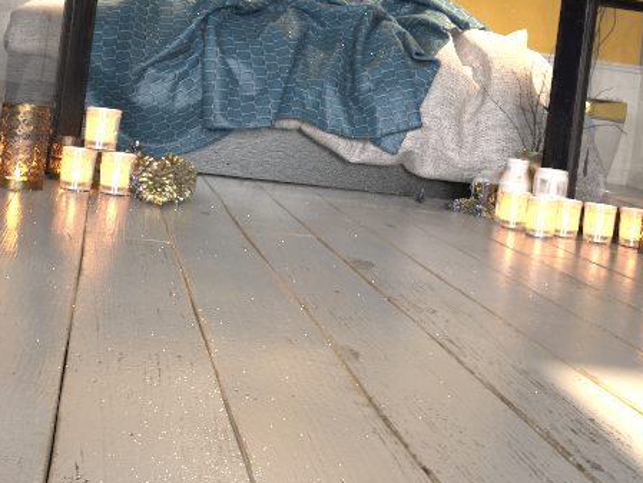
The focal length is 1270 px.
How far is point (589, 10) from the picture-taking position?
11.1 feet

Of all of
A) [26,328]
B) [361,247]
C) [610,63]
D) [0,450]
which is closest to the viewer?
[0,450]

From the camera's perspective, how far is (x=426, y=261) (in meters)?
2.47

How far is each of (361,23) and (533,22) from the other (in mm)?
2494

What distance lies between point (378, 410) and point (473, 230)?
192cm

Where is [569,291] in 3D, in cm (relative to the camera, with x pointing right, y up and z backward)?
(45, -9, -231)

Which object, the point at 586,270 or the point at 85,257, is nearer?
the point at 85,257

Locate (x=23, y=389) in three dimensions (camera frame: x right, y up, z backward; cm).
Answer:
(-28, -14, -120)

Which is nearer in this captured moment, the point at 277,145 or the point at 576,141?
the point at 576,141

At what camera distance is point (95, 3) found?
3.21m

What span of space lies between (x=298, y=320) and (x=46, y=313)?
34 centimetres

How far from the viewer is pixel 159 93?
3.65 m

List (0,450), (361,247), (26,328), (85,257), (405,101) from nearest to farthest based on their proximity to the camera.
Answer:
(0,450), (26,328), (85,257), (361,247), (405,101)

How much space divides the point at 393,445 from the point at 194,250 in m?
1.10

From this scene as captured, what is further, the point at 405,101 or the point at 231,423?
the point at 405,101

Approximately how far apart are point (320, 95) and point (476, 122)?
1.59 ft

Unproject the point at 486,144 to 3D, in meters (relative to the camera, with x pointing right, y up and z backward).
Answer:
(0.49, 0.29, -3.78)

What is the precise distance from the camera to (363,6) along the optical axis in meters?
3.90

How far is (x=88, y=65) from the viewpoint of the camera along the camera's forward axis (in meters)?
3.23

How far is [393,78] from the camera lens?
3754 mm

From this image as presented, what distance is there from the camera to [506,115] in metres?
3.82

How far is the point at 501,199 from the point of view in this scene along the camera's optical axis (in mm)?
3320

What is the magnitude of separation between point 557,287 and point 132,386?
4.09ft
